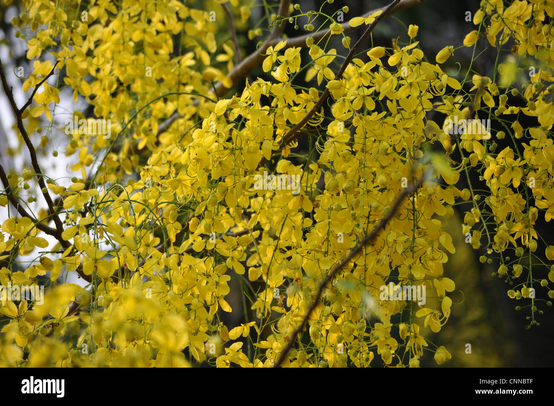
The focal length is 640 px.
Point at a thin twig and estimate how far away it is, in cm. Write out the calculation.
Pixel: (37, 88)
Edge pixels: (19, 113), (58, 60)
Size in pixels = sqrt((58 - 19)^2 + (113 - 60)^2) = 66 px
Actual size ≈ 8.5 cm
Distance = focal length * actual size / size in pixels = 640 * 8.5 / 66 = 82.4 cm
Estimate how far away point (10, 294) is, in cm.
70.0
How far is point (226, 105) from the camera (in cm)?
73.3
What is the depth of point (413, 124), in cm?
72.2
